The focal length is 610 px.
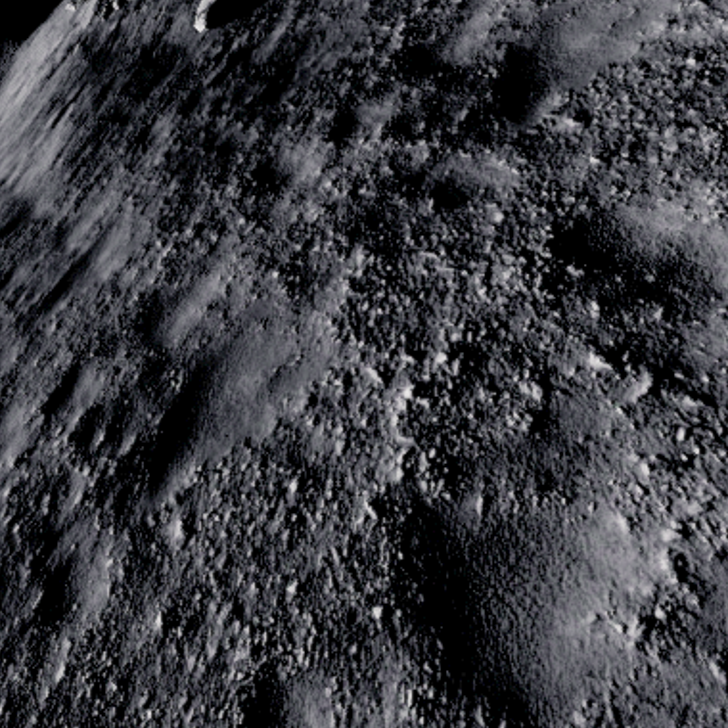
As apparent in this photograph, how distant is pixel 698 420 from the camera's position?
3002mm

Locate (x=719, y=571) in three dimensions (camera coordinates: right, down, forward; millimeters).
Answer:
(1313, 768, 2601)

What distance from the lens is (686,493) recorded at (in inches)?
111

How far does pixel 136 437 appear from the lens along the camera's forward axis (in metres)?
4.78

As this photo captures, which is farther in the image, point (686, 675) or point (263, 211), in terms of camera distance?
point (263, 211)

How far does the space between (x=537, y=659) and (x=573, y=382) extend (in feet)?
4.48

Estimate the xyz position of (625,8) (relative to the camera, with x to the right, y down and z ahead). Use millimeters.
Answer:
(2217, -3090, 5418)

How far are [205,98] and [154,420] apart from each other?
6.57 meters

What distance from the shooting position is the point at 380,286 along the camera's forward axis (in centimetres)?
459

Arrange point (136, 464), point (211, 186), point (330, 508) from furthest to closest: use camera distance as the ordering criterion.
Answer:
1. point (211, 186)
2. point (136, 464)
3. point (330, 508)

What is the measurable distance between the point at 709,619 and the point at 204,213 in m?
6.06

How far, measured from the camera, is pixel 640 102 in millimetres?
4596

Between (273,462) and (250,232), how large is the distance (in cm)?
297

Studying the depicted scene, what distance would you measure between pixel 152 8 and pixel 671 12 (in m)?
12.9

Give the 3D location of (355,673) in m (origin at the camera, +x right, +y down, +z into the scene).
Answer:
(-0.07, 1.39, 2.93)

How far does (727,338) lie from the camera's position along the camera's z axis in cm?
319

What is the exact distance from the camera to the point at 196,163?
7.96 metres

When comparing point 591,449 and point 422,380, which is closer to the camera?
point 591,449

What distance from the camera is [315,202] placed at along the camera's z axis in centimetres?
586

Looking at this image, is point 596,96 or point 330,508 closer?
point 330,508

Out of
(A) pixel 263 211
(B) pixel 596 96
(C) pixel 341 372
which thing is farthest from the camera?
(A) pixel 263 211

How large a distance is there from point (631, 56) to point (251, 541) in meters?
4.63

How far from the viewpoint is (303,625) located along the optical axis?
3.18 metres
